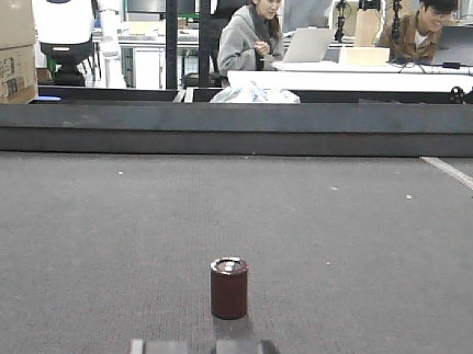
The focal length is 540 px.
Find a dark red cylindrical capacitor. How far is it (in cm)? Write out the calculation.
Position in the image: (231, 287)
Endpoints: (229, 258), (229, 319)
Span in pixels = 319 - 258 = 61 px
Actual span ≈ 4.8 cm
Depth = focal length × actual span / span in pixels = 540 × 4.8 / 61 = 42.5 cm
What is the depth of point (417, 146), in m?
0.898
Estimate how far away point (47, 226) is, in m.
0.601
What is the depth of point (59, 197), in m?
0.687
